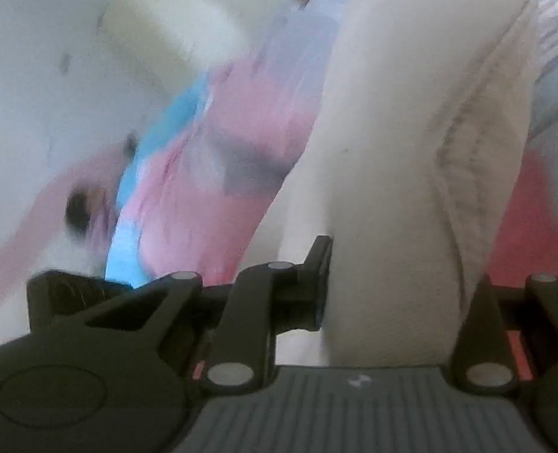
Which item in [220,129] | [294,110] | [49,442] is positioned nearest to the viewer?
[49,442]

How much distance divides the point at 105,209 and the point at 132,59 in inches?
59.98

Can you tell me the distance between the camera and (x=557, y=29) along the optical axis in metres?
0.254

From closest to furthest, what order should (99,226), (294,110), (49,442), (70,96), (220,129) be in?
(49,442) < (294,110) < (220,129) < (99,226) < (70,96)

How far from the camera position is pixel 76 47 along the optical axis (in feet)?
7.784

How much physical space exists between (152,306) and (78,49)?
110.58 inches

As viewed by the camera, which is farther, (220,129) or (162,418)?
(220,129)

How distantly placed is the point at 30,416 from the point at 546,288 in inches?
3.63

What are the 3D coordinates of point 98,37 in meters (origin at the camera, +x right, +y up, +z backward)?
(-1.243, 1.164, -2.547)

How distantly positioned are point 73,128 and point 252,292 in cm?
234.1

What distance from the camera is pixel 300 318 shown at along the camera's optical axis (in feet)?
0.304

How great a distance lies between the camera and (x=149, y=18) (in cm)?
239.9

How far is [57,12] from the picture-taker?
235.8 cm

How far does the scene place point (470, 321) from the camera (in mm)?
72

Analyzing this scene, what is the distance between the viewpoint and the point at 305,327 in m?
0.093

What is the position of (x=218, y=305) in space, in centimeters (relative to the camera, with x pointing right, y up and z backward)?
(-1.3, -1.7, -9.2)

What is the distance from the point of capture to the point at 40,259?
62.92 inches

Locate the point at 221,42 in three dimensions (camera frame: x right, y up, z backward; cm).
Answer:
(-36.5, 104.3, -238.7)

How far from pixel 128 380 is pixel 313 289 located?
0.045 meters

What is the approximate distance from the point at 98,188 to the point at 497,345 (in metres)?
1.845

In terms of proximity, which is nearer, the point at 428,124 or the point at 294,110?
the point at 428,124

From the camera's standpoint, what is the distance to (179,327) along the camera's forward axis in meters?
0.081
